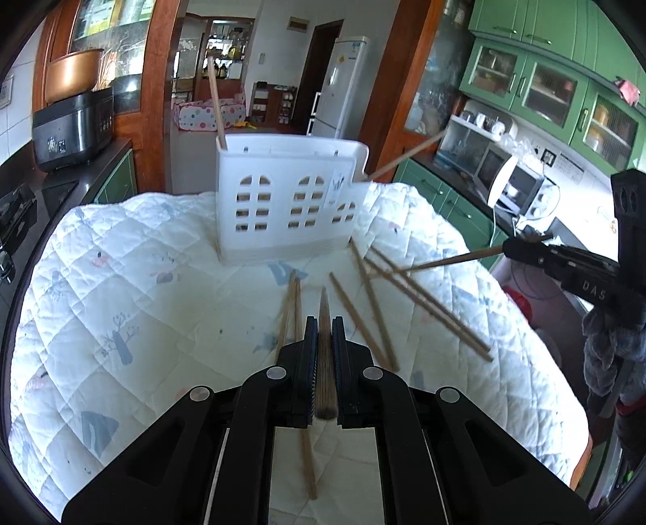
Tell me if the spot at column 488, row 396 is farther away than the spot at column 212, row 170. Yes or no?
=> No
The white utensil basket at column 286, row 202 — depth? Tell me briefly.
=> 10.5 inches or so.
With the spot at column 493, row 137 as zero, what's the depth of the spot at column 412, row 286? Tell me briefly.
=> My estimate is -24.5 inches.
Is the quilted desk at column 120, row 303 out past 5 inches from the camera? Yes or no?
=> Yes
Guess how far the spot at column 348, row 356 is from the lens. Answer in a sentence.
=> The camera is 3.5 inches from the spot at column 348, row 356.
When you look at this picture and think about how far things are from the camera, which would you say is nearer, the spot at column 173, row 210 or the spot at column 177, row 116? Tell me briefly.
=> It's the spot at column 173, row 210.
